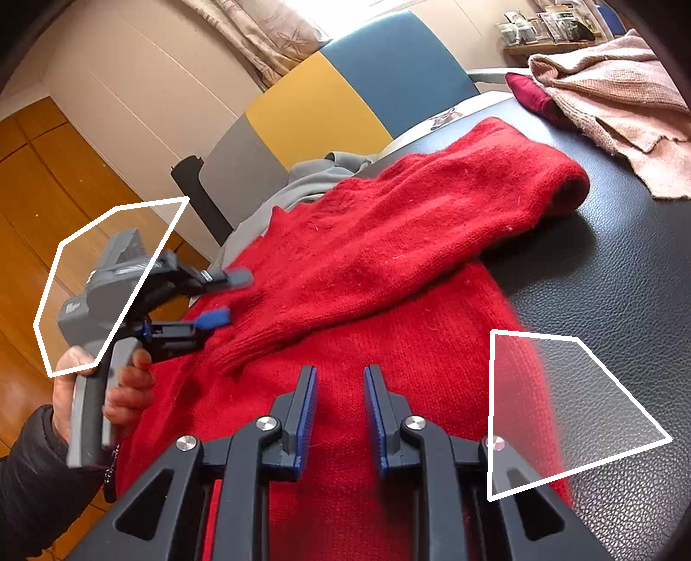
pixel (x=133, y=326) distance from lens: 17.0 cm
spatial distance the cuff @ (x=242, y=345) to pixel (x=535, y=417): 18.7 cm
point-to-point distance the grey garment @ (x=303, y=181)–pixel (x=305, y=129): 23.3 cm
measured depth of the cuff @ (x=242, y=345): 18.9 cm
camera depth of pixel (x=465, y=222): 13.4 cm
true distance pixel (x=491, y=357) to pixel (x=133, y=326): 24.6 cm
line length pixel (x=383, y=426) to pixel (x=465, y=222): 11.7 cm
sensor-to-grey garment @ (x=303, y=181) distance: 76.1 cm
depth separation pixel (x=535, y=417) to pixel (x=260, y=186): 88.1 cm
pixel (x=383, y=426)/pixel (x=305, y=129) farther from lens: pixel (x=305, y=129)
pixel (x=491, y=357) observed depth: 9.5 cm
